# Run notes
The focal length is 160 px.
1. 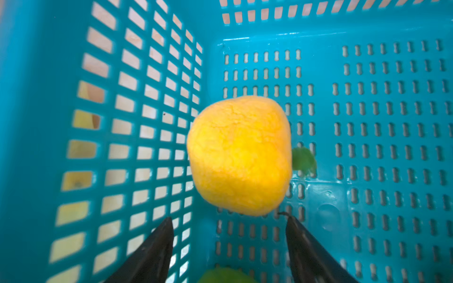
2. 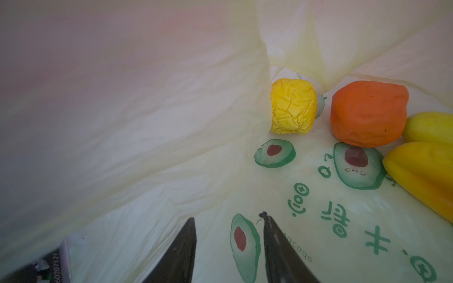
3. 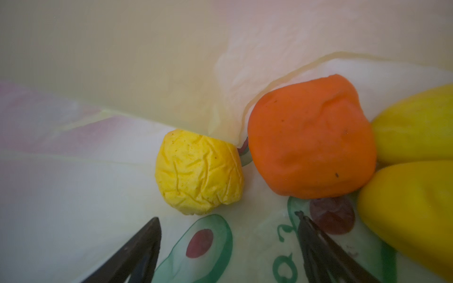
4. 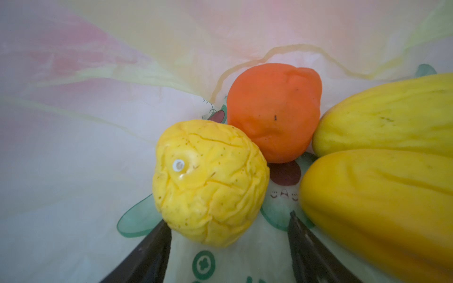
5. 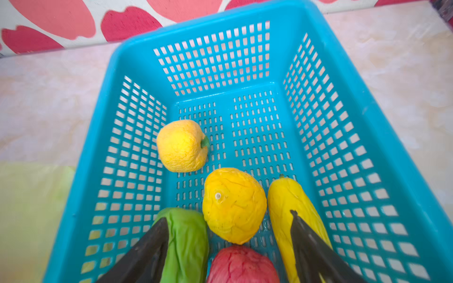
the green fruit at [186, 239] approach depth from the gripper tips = 2.9 centimetres
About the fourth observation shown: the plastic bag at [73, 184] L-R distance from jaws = Left by 17.8 centimetres
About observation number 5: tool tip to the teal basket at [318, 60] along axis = 12.6 centimetres
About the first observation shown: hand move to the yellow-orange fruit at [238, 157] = Right by 0.6 centimetres / up by 4.8 centimetres / back by 0.3 centimetres
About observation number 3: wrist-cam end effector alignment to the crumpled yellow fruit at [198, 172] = Left by 1.9 centimetres / up by 1.8 centimetres
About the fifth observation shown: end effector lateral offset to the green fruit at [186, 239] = Left by 3.8 centimetres
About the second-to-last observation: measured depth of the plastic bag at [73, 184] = 18.4 centimetres
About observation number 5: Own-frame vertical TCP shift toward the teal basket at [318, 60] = Up
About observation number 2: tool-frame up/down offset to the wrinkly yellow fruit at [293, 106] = Up by 3.2 centimetres
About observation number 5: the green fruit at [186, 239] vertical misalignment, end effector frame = Down by 6.1 centimetres
